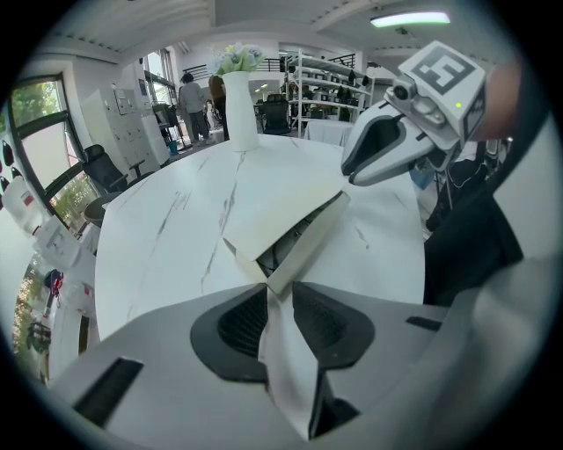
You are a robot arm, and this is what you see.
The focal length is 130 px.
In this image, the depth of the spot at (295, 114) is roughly 251.2 centimeters.
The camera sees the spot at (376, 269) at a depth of 11.6 centimeters.
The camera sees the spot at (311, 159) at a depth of 31.7 centimeters.
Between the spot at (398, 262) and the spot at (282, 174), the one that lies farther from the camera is the spot at (282, 174).
